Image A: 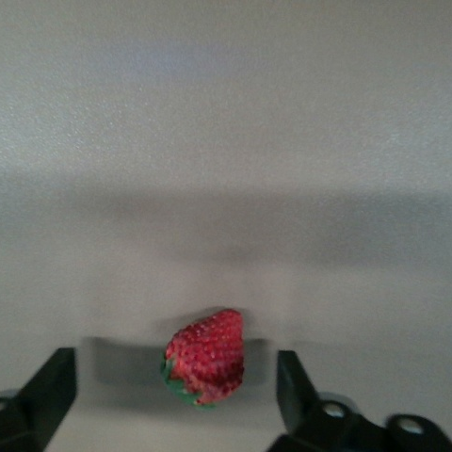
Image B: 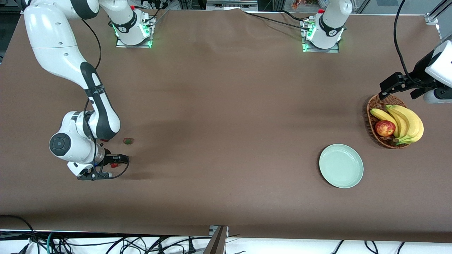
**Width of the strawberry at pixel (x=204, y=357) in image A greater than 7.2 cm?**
no

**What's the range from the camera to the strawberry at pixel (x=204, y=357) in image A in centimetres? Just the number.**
13.1

